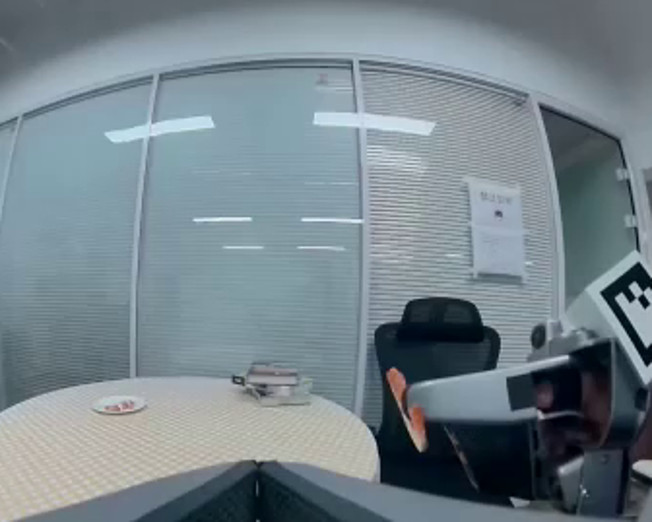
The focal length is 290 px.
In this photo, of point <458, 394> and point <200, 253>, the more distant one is point <200, 253>.
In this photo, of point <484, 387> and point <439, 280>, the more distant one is point <439, 280>.
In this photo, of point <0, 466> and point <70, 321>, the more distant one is point <70, 321>.
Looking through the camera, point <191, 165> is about 1339mm away.
